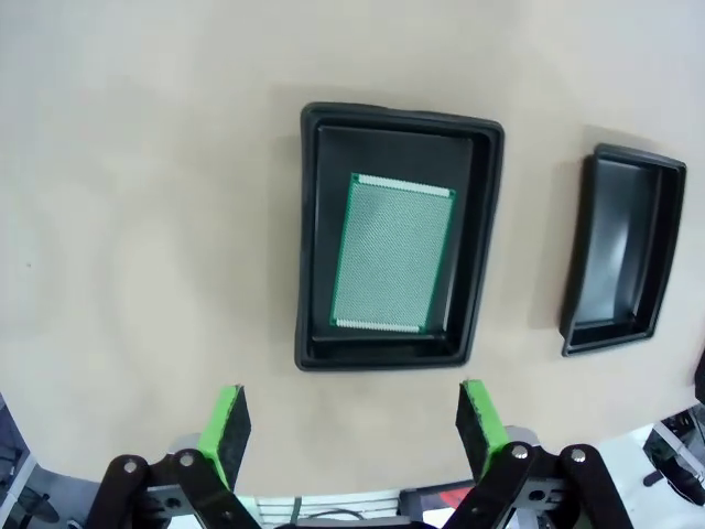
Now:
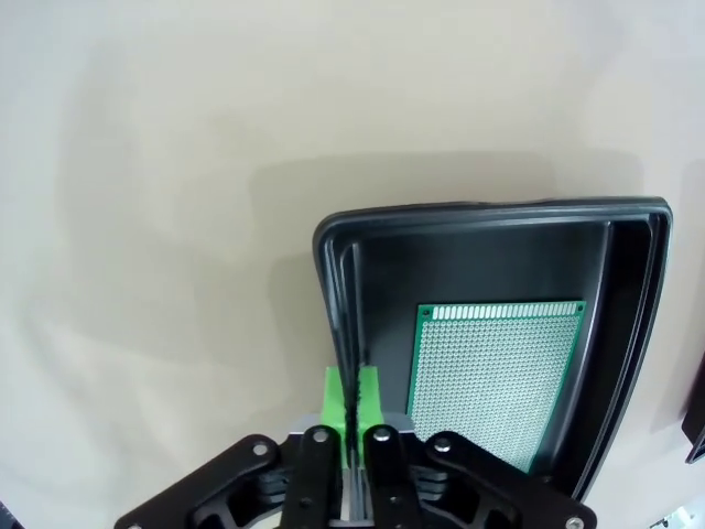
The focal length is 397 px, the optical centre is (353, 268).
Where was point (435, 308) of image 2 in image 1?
[361, 175]
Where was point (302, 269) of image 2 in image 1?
[290, 143]
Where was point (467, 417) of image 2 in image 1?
[380, 258]
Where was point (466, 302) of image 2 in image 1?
[380, 175]
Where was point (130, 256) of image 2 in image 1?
[193, 126]
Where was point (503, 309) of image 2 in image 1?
[402, 183]
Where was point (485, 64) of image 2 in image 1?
[398, 50]
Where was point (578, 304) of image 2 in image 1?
[451, 191]
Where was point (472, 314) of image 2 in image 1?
[383, 183]
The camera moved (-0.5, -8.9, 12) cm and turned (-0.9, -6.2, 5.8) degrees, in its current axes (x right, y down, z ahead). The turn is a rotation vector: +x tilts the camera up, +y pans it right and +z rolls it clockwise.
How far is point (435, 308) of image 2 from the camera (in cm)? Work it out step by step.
Same point in image 1: (361, 175)
Lens distortion: small
With the camera's turn undone = (361, 175) rotated by (0.9, 6.2, -5.8) degrees = (394, 165)
Shift in y = 165 - 308 = -143 px
Pixels from centre = 165 - 268 = -103 px
Depth = (focal length * move down - pixels from centre * move ahead) / shift = (397 * (-8.9) - (-103) * 12) / (-143) = (-3533.3 - (-1236)) / (-143) = -2297.3 / (-143) = 16.1 cm
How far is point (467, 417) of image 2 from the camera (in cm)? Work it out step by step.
Same point in image 1: (380, 258)
Lens distortion: too large to triangulate
Depth ~ 18.2 cm
